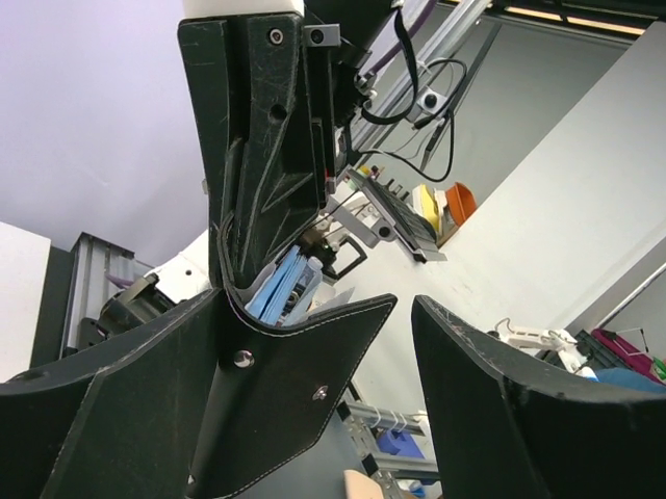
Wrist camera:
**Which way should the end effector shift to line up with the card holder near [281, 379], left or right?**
For the card holder near [281, 379], it's left.

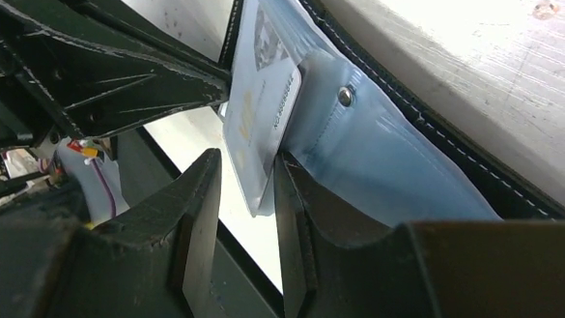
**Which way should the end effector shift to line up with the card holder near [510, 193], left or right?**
For the card holder near [510, 193], it's right.

